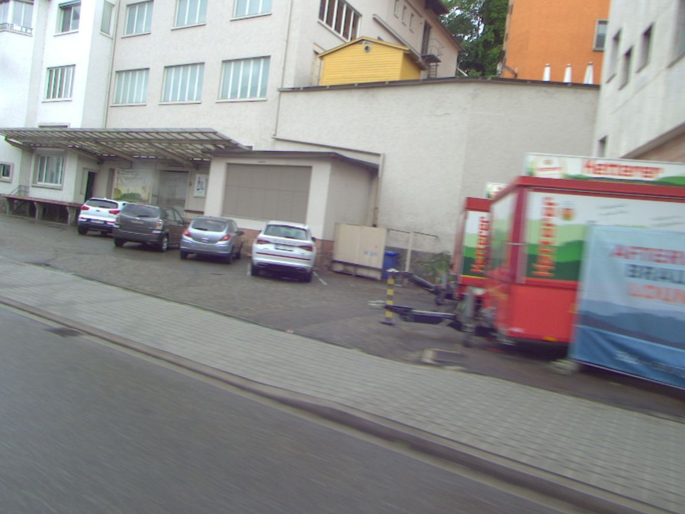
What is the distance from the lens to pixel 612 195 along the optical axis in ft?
22.7

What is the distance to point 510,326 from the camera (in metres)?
7.12

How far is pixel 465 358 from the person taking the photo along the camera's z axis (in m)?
7.34

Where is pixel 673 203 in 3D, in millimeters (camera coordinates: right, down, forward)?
(4462, -689, 6791)

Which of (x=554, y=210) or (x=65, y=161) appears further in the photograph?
(x=65, y=161)

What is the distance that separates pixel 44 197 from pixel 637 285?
3611 cm

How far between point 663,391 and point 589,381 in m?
0.89

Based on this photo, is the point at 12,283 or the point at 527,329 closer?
the point at 527,329

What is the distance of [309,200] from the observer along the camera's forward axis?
19.6 m

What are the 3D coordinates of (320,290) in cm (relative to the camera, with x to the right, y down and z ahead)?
(-60, 90, 1415)

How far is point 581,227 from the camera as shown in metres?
6.98

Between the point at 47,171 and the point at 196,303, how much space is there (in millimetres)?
32027

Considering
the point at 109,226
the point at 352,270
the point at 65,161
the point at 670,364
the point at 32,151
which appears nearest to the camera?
the point at 670,364

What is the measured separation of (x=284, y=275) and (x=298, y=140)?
9168 mm

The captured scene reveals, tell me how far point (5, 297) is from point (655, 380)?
31.8 ft

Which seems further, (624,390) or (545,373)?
(545,373)

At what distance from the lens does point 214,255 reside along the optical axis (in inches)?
661

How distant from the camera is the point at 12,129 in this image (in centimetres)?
3407

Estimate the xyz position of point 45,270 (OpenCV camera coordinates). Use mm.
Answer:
(-7030, 300, 12231)

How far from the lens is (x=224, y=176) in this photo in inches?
878

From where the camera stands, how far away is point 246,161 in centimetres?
2147

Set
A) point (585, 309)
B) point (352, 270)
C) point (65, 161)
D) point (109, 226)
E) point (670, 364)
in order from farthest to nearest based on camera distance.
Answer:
point (65, 161)
point (109, 226)
point (352, 270)
point (585, 309)
point (670, 364)

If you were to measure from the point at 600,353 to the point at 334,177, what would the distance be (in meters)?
13.9
